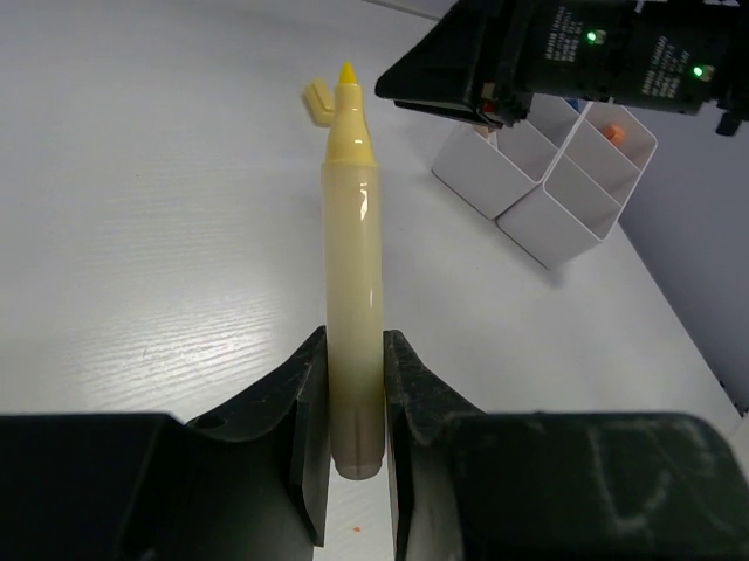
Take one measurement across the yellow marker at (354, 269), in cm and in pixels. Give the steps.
Real size ≈ 1.4 cm
Opposite edges: (326, 271), (381, 269)
Size in the image = √((381 − 326)² + (271 − 269)²) = 55 px
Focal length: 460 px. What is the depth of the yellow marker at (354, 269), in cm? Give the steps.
Distance = focal length × real size ÷ size in the image = 460 × 1.4 ÷ 55 = 11.7 cm
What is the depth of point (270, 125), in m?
0.406
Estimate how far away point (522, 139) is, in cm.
47.4
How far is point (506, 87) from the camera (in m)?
0.264
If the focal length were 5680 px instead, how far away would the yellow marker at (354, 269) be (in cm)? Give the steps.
Distance = focal length × real size ÷ size in the image = 5680 × 1.4 ÷ 55 = 144.6 cm
